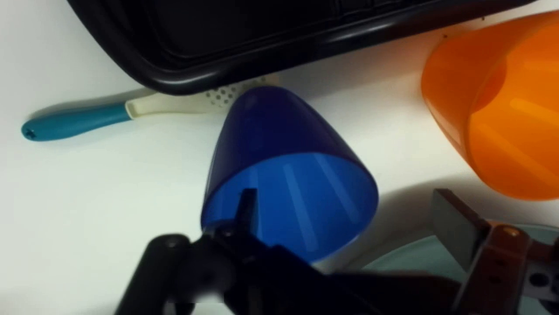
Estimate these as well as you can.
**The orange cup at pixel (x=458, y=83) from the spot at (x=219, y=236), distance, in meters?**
~0.117 m

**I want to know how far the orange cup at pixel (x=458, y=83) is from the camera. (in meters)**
It's about 0.137 m away.

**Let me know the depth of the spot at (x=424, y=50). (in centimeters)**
18.8 cm or so.

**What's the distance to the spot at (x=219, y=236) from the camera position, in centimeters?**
I'd say 11.3 cm.

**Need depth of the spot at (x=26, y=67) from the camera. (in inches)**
The spot at (x=26, y=67) sits about 7.5 in away.

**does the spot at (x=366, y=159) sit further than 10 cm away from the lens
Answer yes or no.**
Yes.

